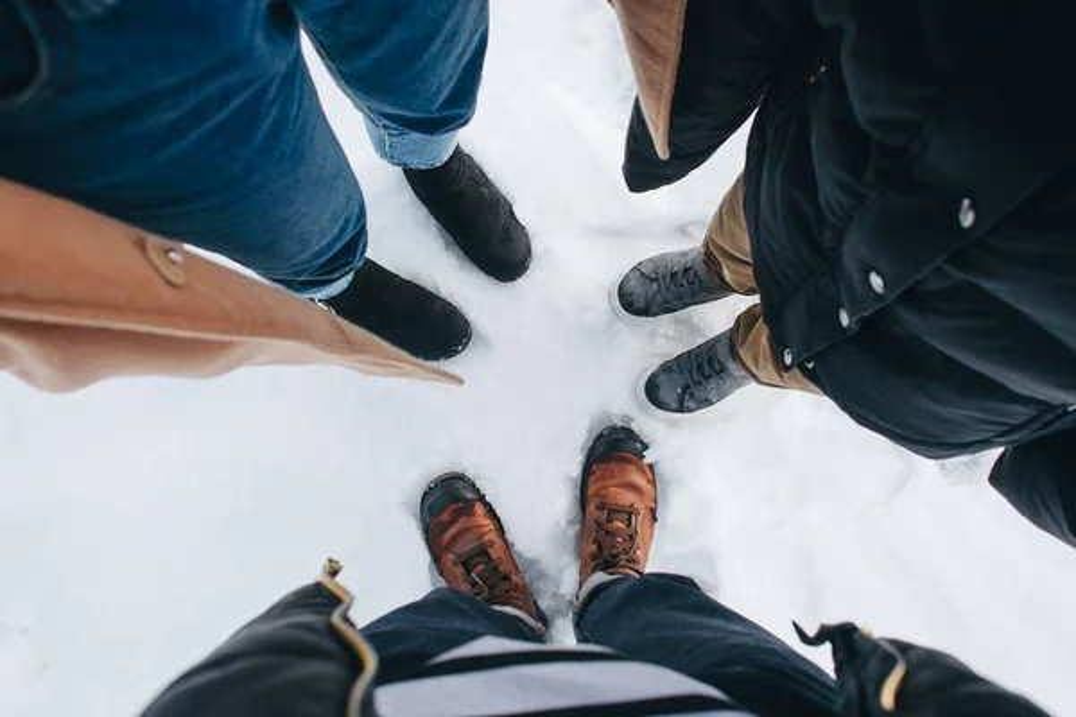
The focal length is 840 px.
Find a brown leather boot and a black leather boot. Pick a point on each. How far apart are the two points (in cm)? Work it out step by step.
Brown leather boot: at (616, 509), depth ≈ 133.9 cm
Black leather boot: at (402, 314), depth ≈ 135.1 cm
Difference across the image ≈ 46.3 cm
Depth difference = 135.1 − 133.9 = 1.2 cm
Distance = √(difference across the image² + depth difference²) = √(46.3² + 1.2²) = 46.3 cm
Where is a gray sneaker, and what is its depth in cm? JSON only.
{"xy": [666, 285], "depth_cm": 137.1}
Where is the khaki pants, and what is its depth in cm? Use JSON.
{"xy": [743, 282], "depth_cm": 122.3}
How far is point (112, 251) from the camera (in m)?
0.63
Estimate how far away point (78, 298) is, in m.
0.61
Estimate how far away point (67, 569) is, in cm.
133.0
